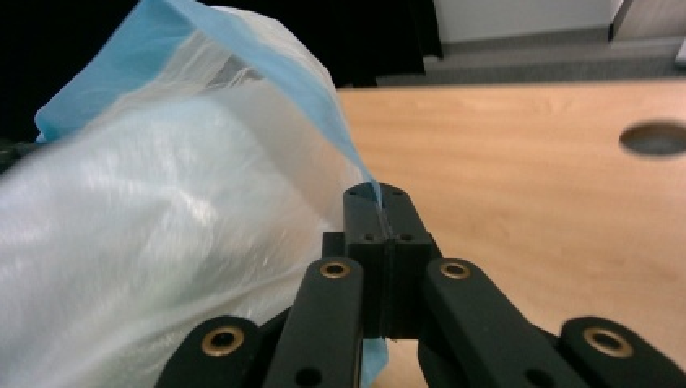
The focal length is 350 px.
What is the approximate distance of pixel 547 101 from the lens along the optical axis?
381 millimetres

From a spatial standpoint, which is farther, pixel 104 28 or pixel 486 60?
pixel 486 60

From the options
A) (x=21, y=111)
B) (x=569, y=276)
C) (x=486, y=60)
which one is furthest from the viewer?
(x=486, y=60)

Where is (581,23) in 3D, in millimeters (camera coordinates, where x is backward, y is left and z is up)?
(-1454, -987, 708)

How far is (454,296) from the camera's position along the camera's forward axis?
64 millimetres

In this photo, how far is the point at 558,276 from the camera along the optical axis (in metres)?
0.24

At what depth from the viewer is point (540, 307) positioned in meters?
0.24

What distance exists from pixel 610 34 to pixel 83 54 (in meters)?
1.87

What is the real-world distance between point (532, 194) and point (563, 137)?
0.08 metres

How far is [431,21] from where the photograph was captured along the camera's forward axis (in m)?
1.75

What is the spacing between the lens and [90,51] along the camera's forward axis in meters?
0.99

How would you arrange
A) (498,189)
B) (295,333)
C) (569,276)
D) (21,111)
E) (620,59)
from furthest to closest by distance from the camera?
(620,59) > (21,111) > (498,189) > (569,276) > (295,333)

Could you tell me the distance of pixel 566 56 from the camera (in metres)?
1.47

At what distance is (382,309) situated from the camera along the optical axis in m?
0.08

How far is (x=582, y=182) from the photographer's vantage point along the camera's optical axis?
0.29 m

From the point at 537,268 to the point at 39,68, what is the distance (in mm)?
1210

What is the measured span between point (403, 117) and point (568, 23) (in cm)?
146.3

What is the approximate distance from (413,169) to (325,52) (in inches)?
51.29

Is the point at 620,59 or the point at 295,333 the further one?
the point at 620,59

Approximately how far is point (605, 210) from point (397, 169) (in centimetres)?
19.7

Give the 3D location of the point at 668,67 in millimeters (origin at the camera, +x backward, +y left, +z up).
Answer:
(-1202, -1111, 432)

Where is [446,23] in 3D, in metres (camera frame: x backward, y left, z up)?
(-1.763, -0.518, 0.856)

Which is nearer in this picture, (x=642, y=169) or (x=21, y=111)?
(x=642, y=169)
